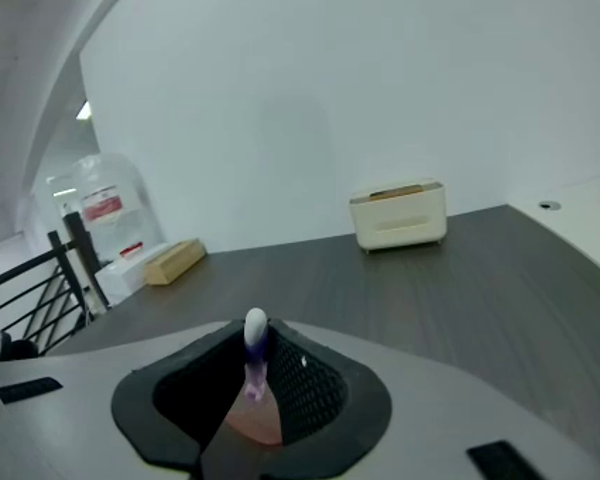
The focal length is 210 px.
### Is the cream box at (398, 213) more than 8.9 inches from where the picture was taken?
Yes.

### Camera distance of the toothbrush at (254, 336) in inches?
About 3.9 inches.

### What's the range from the camera to the surface at (158, 137) in inches?
About 25.8 inches.

### Depth reading at the surface at (318, 366) in inches?
About 3.0 inches.

### How far does the camera sit from the surface at (100, 206) in inches?
About 22.9 inches.

